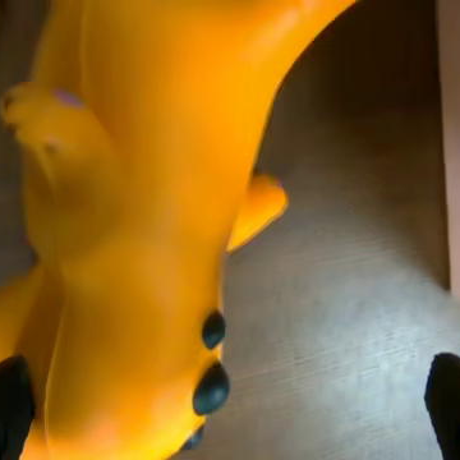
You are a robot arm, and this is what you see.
Along its own axes, the gripper should go toward the orange toy at (137, 115) by 1.9 cm to the left and 5.6 cm up.
Measured along the approach axis, the fingertips are short of the orange toy at (137, 115) by 1.7 cm.
